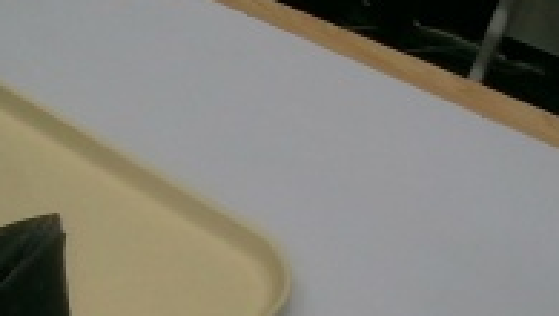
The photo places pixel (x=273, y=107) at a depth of 40 cm.
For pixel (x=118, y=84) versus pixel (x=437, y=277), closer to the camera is pixel (x=437, y=277).
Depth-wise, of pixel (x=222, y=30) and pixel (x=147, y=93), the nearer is pixel (x=147, y=93).
